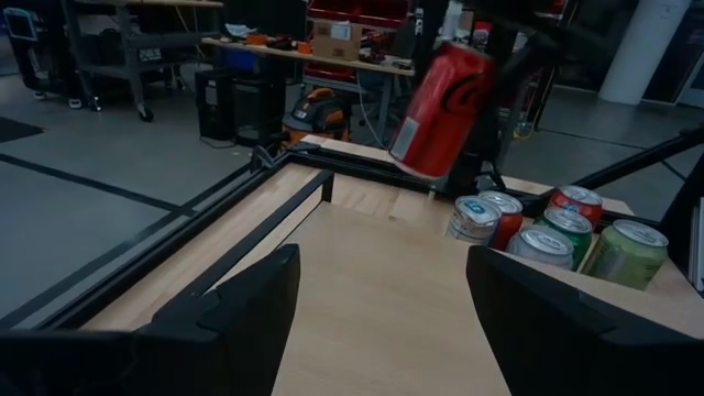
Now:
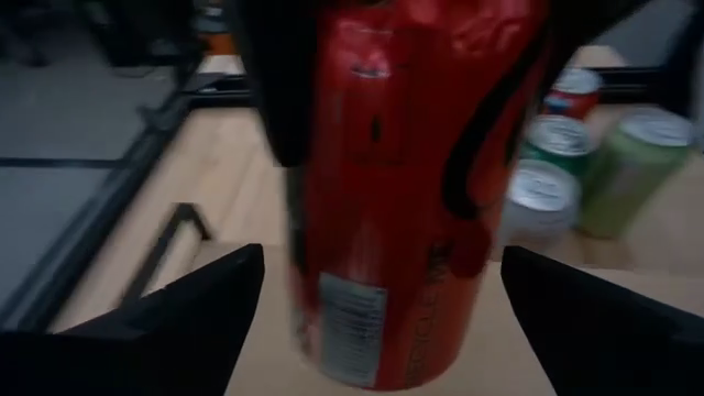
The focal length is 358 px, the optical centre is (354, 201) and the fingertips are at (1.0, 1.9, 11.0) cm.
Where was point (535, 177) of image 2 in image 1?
[546, 236]
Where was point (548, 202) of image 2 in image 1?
[552, 250]
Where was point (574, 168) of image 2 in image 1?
[575, 241]
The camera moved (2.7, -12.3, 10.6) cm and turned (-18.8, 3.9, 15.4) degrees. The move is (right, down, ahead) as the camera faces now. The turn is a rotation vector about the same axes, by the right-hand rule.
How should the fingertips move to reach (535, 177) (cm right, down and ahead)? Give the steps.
In image 1: (546, 236)
Lens distortion: small
With the camera's turn undone = (546, 236) rotated by (18.8, -3.9, -15.4) degrees = (510, 69)
Disparity in y = 69 − 177 = -108 px
Pixels from centre = 69 − 201 = -132 px
Depth = (focal length × move down − pixels from centre × move ahead) ÷ disparity = (358 × (-12.3) − (-132) × 10.6) ÷ (-108) = (-4403.4 − (-1399.2)) ÷ (-108) = -3004.2 ÷ (-108) = 27.8 cm
Right of the camera = (x − centre x) × depth ÷ focal length = (535 − 354) × 27.8 ÷ 358 = 14.1 cm
Down from the camera = (y − centre y) × depth ÷ focal length = (177 − 201) × 27.8 ÷ 358 = -1.9 cm
From the fingertips = (right, down, depth) − fingertips = (14.1, -1.9, 27.8) − (1.0, 1.9, 11.0) = (13.1, -3.8, 16.8) cm
Between the fingers? no
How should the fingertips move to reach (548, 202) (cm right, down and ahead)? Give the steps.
In image 1: (552, 250)
Lens distortion: small
With the camera's turn undone = (552, 250) rotated by (18.8, -3.9, -15.4) degrees = (517, 81)
Disparity in y = 81 − 202 = -121 px
Pixels from centre = 81 − 201 = -120 px
Depth = (focal length × move down − pixels from centre × move ahead) ÷ disparity = (358 × (-12.3) − (-120) × 10.6) ÷ (-121) = (-4403.4 − (-1272)) ÷ (-121) = -3131.4 ÷ (-121) = 25.9 cm
Right of the camera ≈ 14.2 cm
Down from the camera ≈ 0.1 cm
From the fingertips = (right, down, depth) − fingertips = (14.2, 0.1, 25.9) − (1.0, 1.9, 11.0) = (13.2, -1.8, 14.9) cm
Between the fingers? no
